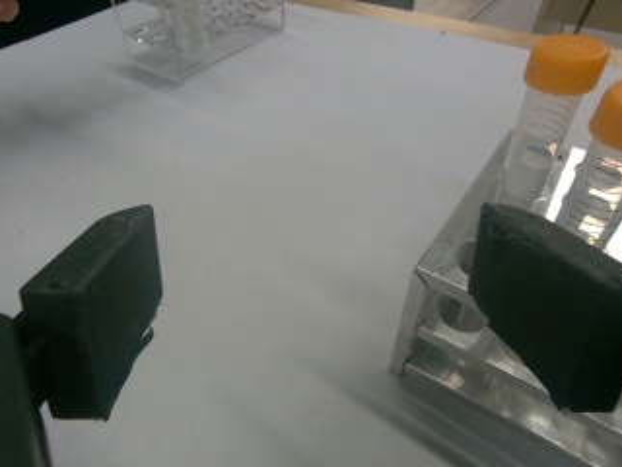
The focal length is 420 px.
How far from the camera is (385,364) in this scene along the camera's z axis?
19.7 centimetres

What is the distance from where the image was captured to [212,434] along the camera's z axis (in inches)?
6.88

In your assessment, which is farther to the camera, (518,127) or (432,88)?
(432,88)

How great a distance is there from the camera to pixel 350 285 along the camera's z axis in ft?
0.750

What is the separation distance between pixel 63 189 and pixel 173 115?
0.364 ft

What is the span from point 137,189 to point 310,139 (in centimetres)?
13.2

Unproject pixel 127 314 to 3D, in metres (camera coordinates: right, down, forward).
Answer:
(-0.036, 0.016, 0.080)

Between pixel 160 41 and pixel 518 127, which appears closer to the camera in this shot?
pixel 518 127

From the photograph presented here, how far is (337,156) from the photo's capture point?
30.8cm

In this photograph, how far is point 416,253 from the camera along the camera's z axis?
244mm

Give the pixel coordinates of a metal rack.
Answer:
[446, 292]

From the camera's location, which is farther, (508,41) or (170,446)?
(508,41)

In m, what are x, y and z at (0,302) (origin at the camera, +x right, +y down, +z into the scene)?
(-0.169, 0.038, 0.218)

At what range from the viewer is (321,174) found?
294 millimetres

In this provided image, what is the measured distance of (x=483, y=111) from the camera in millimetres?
348

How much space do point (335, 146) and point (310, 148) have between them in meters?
0.019

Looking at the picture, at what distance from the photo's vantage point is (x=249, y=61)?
41.9 cm
